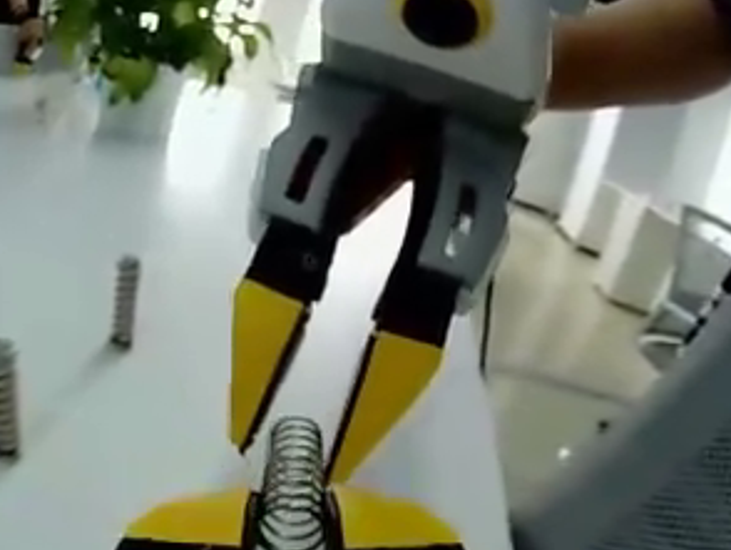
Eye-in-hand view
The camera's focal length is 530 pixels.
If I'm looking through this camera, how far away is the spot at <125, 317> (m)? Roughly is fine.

0.28 metres

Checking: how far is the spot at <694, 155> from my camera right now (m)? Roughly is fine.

4.29 metres

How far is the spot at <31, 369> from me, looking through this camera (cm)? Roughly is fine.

24 centimetres

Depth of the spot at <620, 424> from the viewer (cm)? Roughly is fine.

24 centimetres

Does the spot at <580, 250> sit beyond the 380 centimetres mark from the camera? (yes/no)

yes

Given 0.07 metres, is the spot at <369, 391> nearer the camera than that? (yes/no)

no

